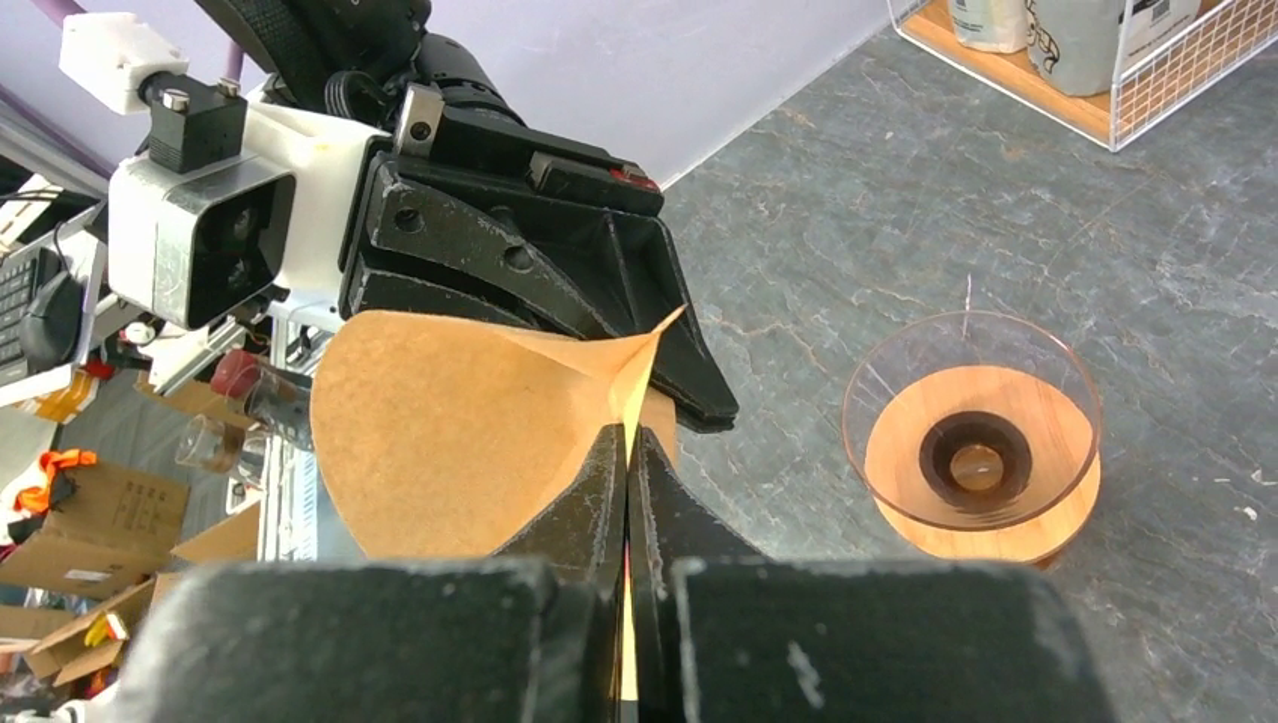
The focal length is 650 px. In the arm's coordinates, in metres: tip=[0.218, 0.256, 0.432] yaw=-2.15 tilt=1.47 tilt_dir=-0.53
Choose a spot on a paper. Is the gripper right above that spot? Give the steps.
Paper: pixel (463, 407)
Spot straight below the gripper: (921, 662)
Error right in the picture ≈ -0.035 m
Error up in the picture ≈ 0.010 m
Picture right, in the arm's axes = (cos(yaw), sin(yaw)) = (cos(-2.15), sin(-2.15)) = (-0.547, -0.837)
Picture up, in the arm's axes = (-sin(yaw), cos(yaw)) = (0.837, -0.547)
Move = error right × picture right + error up × picture up = -0.035 × (-0.547, -0.837) + 0.010 × (0.837, -0.547) = (0.028, 0.024) m
New position = tip + move = (0.218, 0.256) + (0.028, 0.024) = (0.246, 0.280) m
Length of the move = √(0.028² + 0.024²) = 0.037 m
Lined up (within 0.02 m)? 0.037 ≥ 0.02, so no
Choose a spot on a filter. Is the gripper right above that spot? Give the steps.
Filter: pixel (974, 399)
Spot straight below the gripper: (921, 662)
Error right in the picture ≈ 0.081 m
Error up in the picture ≈ 0.120 m
Picture right, in the arm's axes = (cos(yaw), sin(yaw)) = (cos(-2.15), sin(-2.15)) = (-0.547, -0.837)
Picture up, in the arm's axes = (-sin(yaw), cos(yaw)) = (0.837, -0.547)
Move = error right × picture right + error up × picture up = 0.081 × (-0.547, -0.837) + 0.120 × (0.837, -0.547) = (0.056, -0.133) m
New position = tip + move = (0.218, 0.256) + (0.056, -0.133) = (0.274, 0.123) m
Length of the move = √(0.056² + (-0.133)²) = 0.144 m
Lined up (within 0.02 m)? 0.144 ≥ 0.02, so no
